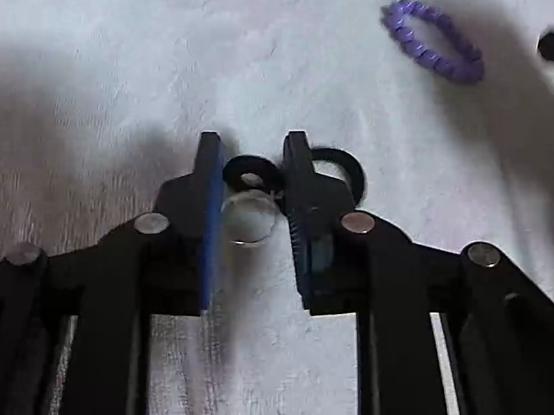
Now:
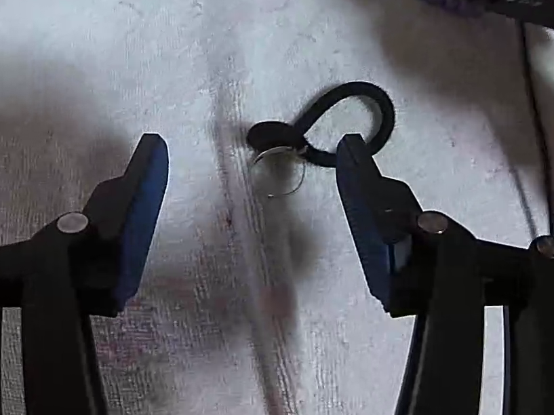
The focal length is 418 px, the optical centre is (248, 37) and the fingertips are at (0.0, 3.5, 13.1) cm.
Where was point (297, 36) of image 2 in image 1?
[277, 89]
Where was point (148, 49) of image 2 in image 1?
[124, 84]
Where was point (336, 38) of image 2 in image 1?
[318, 97]
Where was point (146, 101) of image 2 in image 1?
[113, 138]
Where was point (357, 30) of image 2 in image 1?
[340, 90]
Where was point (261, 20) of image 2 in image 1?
[243, 66]
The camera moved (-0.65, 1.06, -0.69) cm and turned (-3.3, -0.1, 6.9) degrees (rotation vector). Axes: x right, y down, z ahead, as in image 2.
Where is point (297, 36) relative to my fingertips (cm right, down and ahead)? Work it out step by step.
Same point in image 1: (277, 89)
Lens distortion: small
Without the rotation = (277, 89) rotated by (3.3, 0.1, -6.9) degrees = (282, 61)
Shift in y = 61 - 36 = 25 px
Pixels from centre = 61 - 37 = 24 px
Depth = (focal length * move down - pixels from centre * move ahead) / shift = (418 * 1.06 - 24 * (-0.69)) / 25 = (443.08 - (-16.56)) / 25 = 459.64 / 25 = 18.4 cm
Right of the camera = (x - centre x) * depth / focal length = (297 - 248) * 18.4 / 418 = 2.2 cm
Down from the camera = (y - centre y) * depth / focal length = (36 - 37) * 18.4 / 418 = 0.0 cm
Offset = (right, down, depth) - fingertips = (2.2, 0.0, 18.4) - (0.0, 3.5, 13.1) = (2.2, -3.5, 5.3) cm
Is that point where the fingertips would close? no
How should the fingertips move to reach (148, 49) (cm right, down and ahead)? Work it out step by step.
Same point in image 1: (124, 84)
Lens distortion: too large to triangulate
Depth by eye ≈ 18.0 cm
Right of the camera = (x - centre x) * depth / focal length = (148 - 248) * 18.0 / 418 = -4.3 cm
Down from the camera = (y - centre y) * depth / focal length = (49 - 37) * 18.0 / 418 = 0.5 cm
Offset = (right, down, depth) - fingertips = (-4.3, 0.5, 18.0) - (0.0, 3.5, 13.1) = (-4.3, -3.0, 4.9) cm
Is that point where the fingertips would close? no
